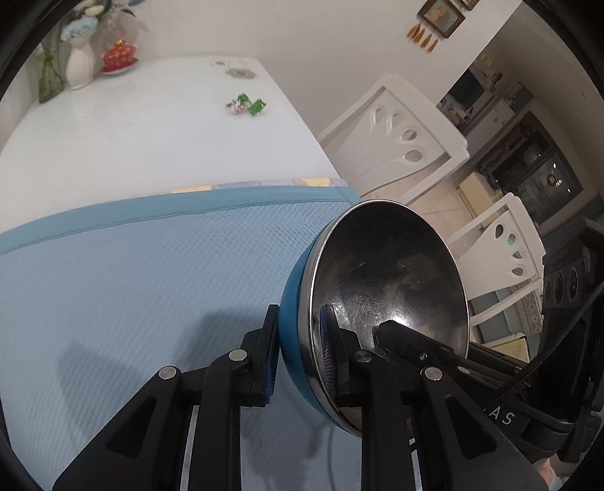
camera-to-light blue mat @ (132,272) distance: 18.6 cm
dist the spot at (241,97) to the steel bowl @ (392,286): 43.6 cm
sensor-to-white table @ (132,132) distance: 26.7 cm
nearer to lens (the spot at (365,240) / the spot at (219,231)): The spot at (365,240)
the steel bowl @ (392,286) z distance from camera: 14.9 cm
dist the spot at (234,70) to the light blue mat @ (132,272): 59.3 cm
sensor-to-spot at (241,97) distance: 37.3 cm
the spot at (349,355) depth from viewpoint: 7.4 cm
